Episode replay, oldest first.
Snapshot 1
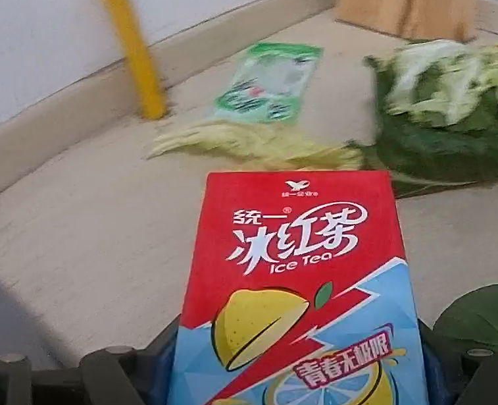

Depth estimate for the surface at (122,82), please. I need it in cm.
39.5 centimeters
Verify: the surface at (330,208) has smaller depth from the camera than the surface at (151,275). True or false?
true
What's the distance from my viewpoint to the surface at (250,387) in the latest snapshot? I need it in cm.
10.7 centimeters
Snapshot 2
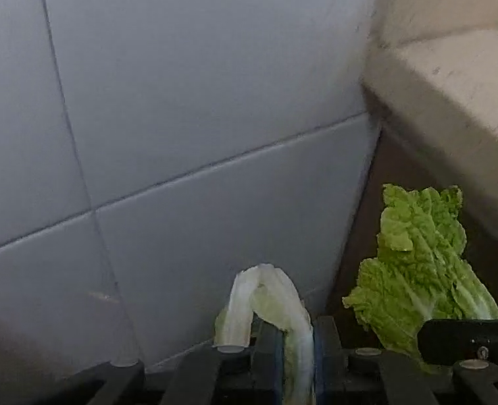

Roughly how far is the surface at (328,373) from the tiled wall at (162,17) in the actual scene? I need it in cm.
20.3 centimeters
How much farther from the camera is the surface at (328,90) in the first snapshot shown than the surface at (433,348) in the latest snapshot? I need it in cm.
24.2 centimeters
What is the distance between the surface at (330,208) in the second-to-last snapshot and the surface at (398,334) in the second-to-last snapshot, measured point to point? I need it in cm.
4.7 centimeters
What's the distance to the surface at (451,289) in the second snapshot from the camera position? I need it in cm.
18.2 centimeters
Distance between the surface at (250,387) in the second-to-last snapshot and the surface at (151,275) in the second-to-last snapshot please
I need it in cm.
15.9 centimeters
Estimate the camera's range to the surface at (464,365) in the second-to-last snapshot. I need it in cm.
9.7 centimeters
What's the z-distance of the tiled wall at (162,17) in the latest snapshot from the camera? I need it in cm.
23.9 centimeters
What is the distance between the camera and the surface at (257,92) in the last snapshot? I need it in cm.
30.9 centimeters
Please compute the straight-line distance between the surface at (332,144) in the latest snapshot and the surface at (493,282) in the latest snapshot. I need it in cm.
16.4 centimeters
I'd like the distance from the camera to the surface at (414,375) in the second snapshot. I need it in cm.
8.4 centimeters
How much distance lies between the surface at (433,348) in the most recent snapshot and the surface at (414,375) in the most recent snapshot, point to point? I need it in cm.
9.6 centimeters
